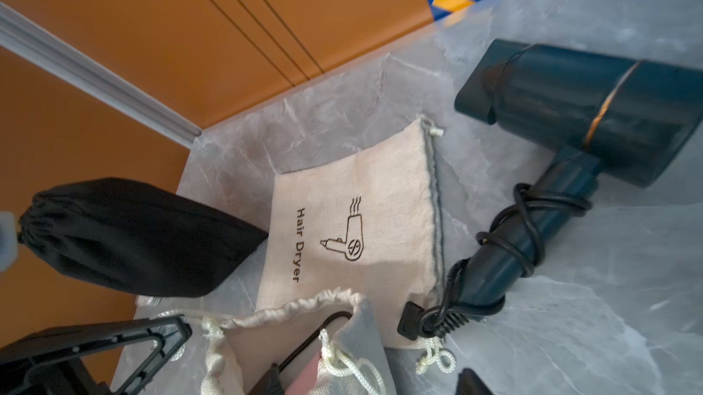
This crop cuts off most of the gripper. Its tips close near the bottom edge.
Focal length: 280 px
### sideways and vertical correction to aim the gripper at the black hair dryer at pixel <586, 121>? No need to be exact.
14 centimetres right, then 6 centimetres up.

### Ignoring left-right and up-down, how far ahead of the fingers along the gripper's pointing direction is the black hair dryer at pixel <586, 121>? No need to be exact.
13 centimetres.

